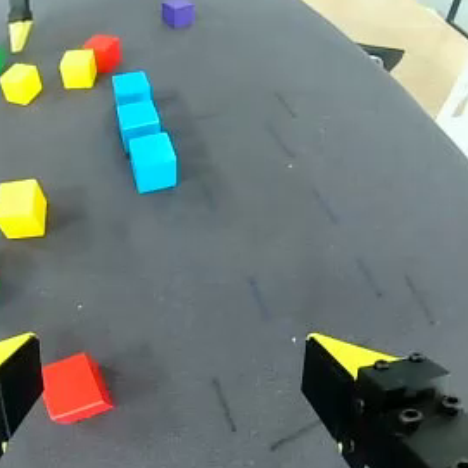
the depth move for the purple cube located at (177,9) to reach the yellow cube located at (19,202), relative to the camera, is closer
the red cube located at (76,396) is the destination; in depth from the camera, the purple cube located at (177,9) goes closer
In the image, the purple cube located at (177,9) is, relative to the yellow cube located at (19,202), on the right.
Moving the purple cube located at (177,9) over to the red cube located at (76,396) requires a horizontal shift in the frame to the left.
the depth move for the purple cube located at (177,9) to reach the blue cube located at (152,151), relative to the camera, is closer
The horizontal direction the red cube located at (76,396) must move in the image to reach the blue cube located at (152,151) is right.
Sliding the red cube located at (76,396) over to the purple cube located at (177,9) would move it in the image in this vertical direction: up.
